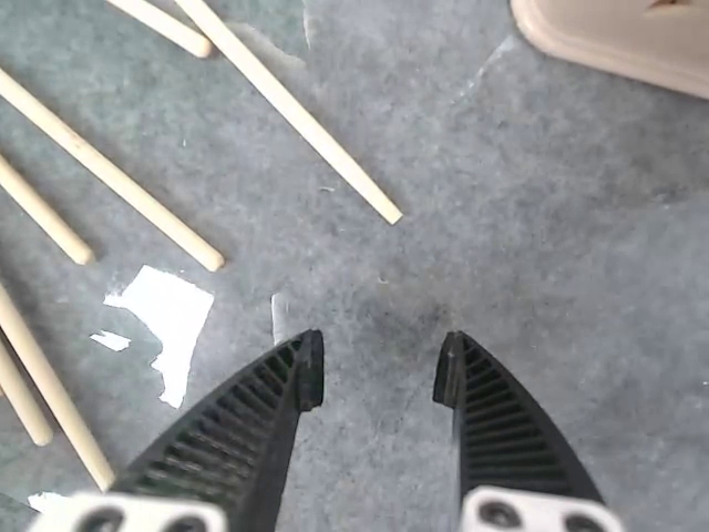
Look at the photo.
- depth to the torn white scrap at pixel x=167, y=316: 15.5cm
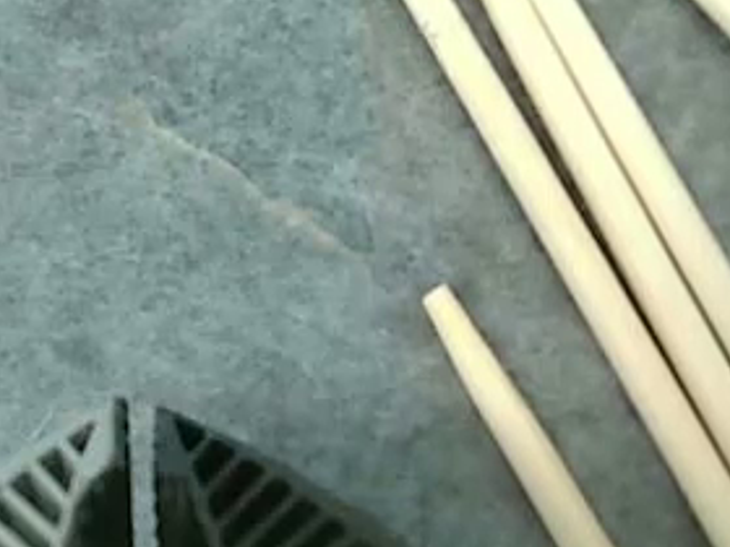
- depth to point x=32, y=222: 13.1cm
